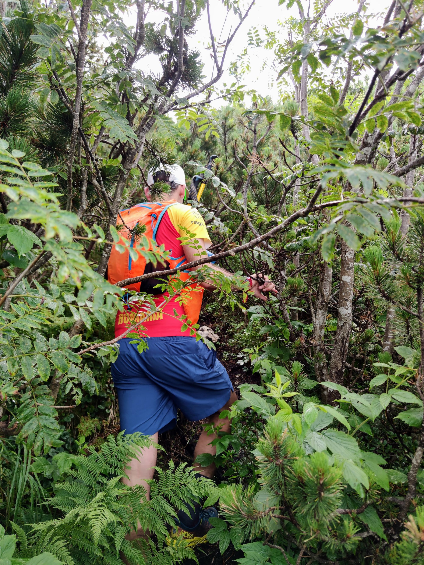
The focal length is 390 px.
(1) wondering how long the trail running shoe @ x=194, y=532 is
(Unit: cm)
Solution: 28.3
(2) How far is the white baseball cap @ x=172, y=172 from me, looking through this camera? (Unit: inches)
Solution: 76.6
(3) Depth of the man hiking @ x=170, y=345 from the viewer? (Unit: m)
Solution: 1.803
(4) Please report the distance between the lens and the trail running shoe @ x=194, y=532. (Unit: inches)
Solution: 74.1
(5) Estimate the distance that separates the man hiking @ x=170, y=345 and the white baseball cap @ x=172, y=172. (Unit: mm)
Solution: 860
